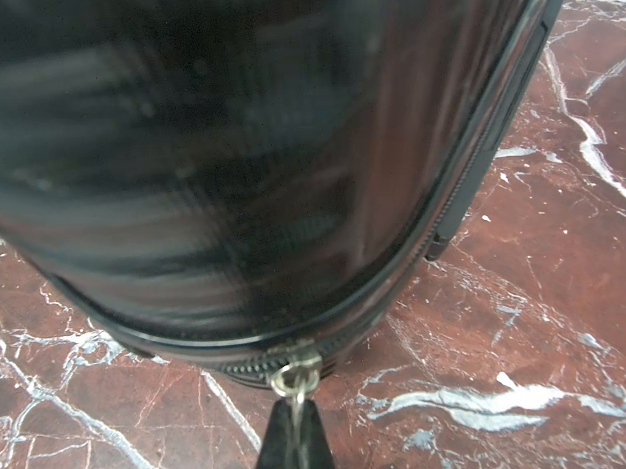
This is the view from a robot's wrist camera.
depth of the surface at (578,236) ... 9.2 inches.
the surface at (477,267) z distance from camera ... 8.8 inches.
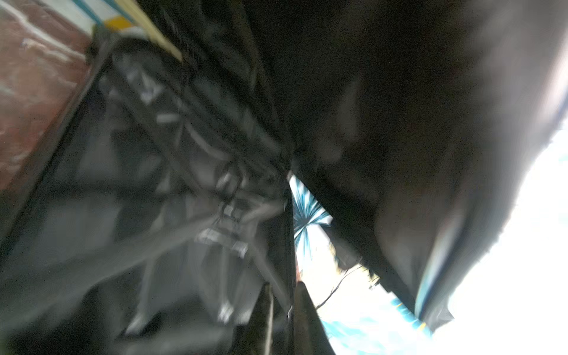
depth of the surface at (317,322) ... 2.7 inches.
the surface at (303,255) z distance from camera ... 32.0 inches.
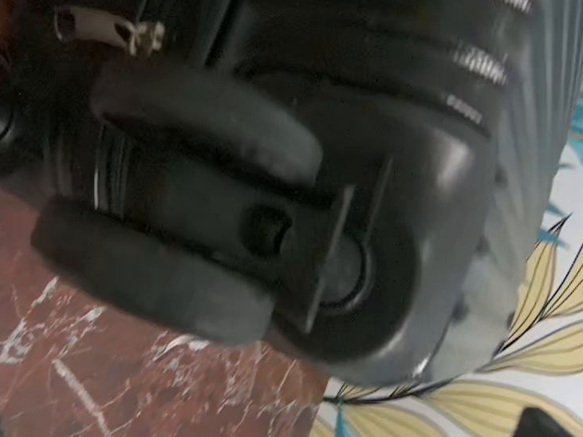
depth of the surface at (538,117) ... 7.2 inches.
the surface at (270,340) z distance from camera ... 6.0 inches.
